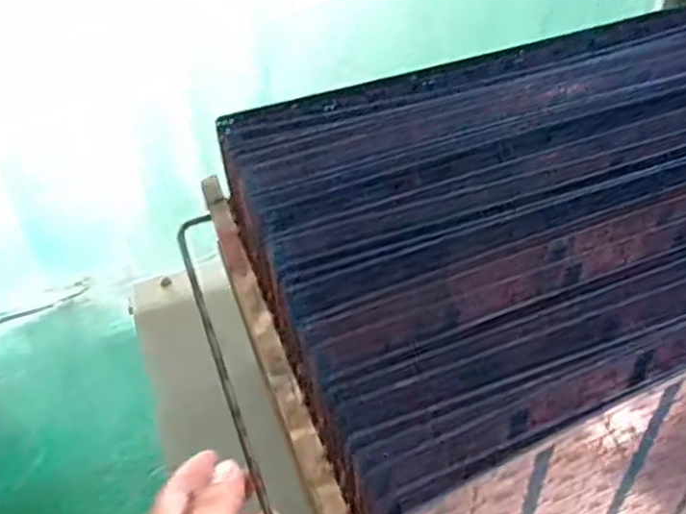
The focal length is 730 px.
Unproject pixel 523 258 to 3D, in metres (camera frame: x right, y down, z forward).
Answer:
(0.121, 0.000, 0.472)

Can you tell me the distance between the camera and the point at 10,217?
5.547ft

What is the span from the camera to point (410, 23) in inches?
61.74

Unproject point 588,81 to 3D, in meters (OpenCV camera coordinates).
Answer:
(0.200, -0.143, 0.569)

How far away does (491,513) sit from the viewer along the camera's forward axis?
1.291ft

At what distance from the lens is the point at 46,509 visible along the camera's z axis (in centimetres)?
163.1

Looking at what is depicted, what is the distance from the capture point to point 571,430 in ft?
1.24

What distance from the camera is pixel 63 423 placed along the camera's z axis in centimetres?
173.1

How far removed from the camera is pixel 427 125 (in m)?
0.56

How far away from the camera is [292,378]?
0.49 meters

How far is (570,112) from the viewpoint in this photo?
557mm
